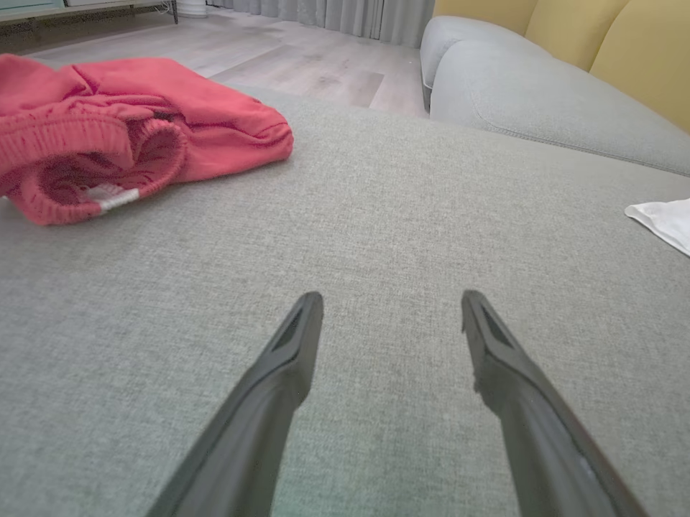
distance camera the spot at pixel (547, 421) It's roughly 6.0 centimeters from the lens.
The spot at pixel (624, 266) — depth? Close to 20.0 centimeters.
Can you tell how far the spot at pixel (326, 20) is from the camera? It's roughly 323.4 centimeters from the lens.
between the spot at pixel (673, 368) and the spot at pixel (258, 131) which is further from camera I think the spot at pixel (258, 131).
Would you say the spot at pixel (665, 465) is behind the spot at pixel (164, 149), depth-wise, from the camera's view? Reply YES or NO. NO
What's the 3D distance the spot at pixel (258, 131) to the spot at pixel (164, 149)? It comes to 5.6 centimeters.
